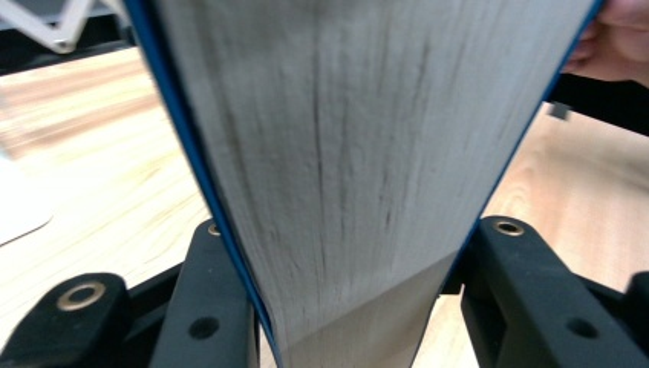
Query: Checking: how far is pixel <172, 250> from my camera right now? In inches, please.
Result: 8.2
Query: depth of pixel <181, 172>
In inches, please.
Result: 10.4
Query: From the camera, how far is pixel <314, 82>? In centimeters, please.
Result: 4.0
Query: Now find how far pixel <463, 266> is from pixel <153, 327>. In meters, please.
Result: 0.068
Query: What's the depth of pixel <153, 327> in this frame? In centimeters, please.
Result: 6.2
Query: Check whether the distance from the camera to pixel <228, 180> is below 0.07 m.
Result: Yes
